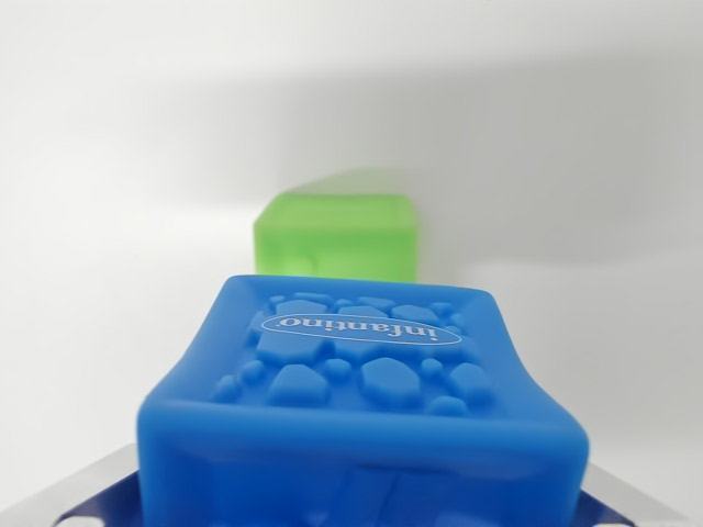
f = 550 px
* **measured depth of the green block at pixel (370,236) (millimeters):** 183
